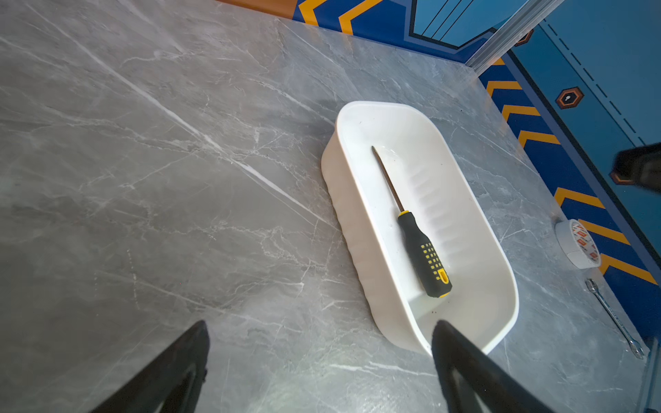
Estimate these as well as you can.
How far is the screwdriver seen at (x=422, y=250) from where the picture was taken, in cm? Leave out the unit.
26.9
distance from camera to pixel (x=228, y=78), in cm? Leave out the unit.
27.0
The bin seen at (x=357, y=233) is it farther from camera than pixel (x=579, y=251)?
No.
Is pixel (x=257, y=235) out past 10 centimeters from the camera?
Yes.
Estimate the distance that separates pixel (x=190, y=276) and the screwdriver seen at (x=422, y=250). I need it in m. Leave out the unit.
0.236
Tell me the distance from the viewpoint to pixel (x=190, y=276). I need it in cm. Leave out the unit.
18.0
